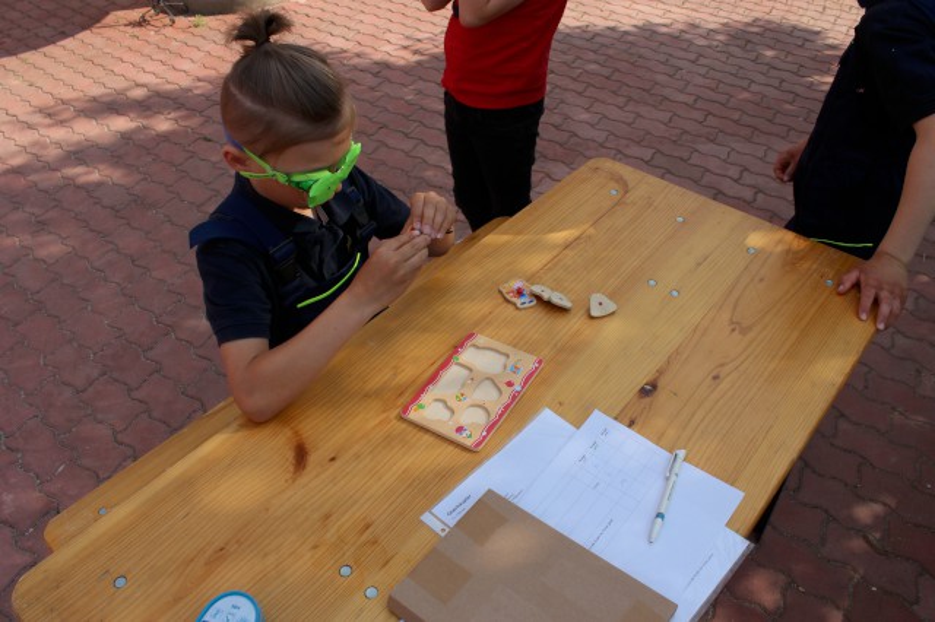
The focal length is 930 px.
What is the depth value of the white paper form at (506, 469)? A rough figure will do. 1105 mm.
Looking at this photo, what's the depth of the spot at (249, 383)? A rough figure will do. 1150 mm.
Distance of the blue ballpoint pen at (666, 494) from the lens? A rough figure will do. 1074 mm.
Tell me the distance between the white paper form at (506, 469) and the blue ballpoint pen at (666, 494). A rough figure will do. 188 mm.
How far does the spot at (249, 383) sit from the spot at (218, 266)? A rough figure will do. 167 mm.
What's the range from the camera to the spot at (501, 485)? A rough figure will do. 1089 mm.
